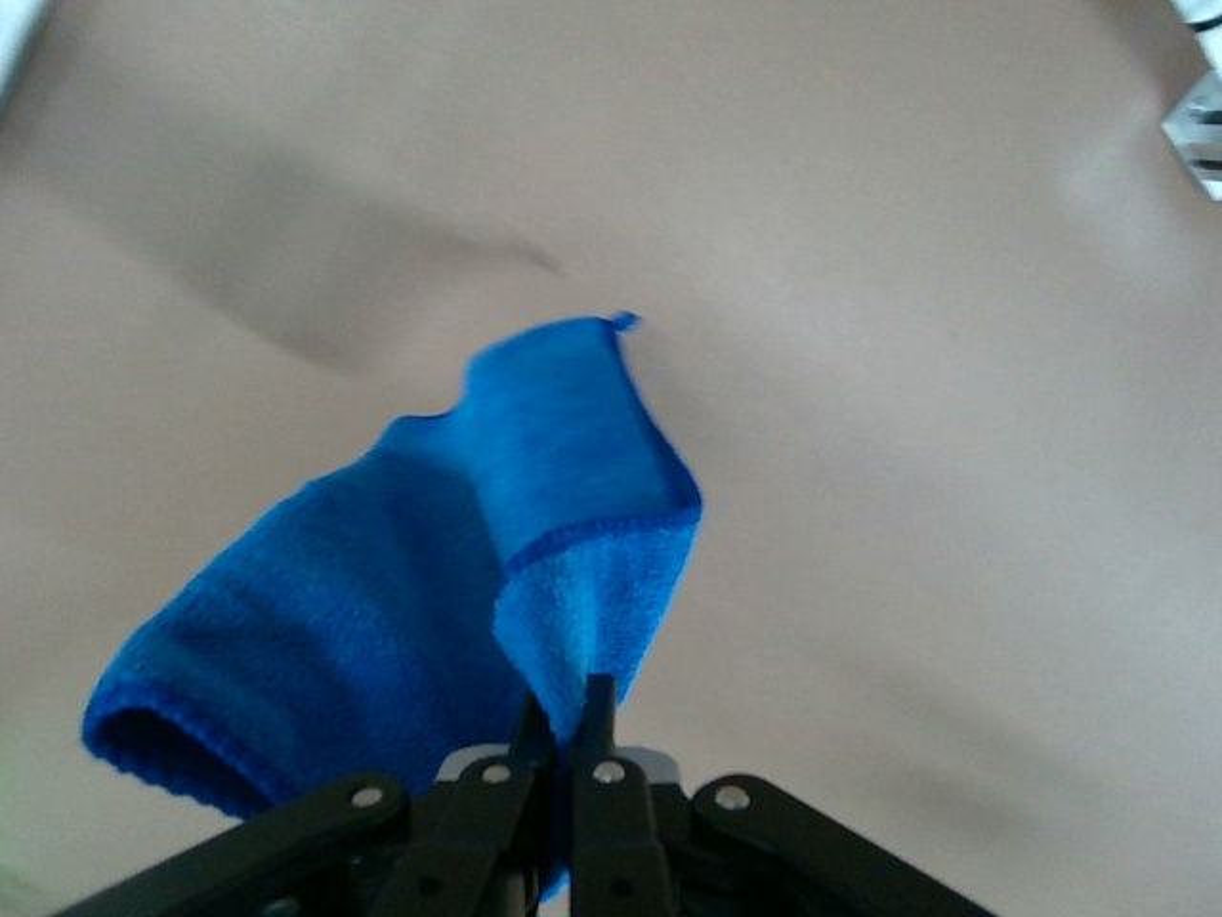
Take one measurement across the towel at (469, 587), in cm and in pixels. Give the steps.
True size ≈ 15.5 cm
Endpoints: (191, 796), (665, 441)
Apparent size = √((665 - 191)² + (796 - 441)²) = 592 px
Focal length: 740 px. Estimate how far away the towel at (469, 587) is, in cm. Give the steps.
Depth = focal length × true size / apparent size = 740 × 15.5 / 592 = 19.4 cm
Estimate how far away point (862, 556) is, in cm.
59.3
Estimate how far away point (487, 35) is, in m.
0.391
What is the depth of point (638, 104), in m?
0.419
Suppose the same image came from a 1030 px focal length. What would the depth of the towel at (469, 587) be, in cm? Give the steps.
Depth = focal length × true size / apparent size = 1030 × 15.5 / 592 = 27.0 cm
